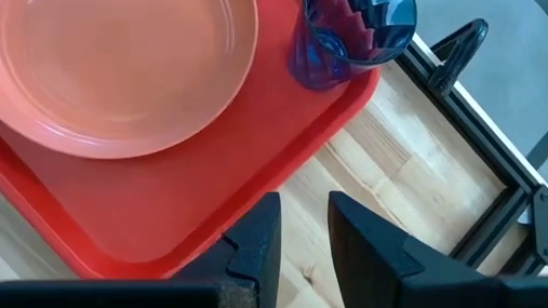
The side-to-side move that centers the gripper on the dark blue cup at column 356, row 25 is 6 centimetres right.
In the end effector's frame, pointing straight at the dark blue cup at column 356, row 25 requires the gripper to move up.
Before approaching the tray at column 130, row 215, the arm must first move 14 centimetres left and 12 centimetres down.
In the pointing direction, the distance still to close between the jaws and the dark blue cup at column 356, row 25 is 23 centimetres.
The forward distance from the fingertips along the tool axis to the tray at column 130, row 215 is 18 centimetres.
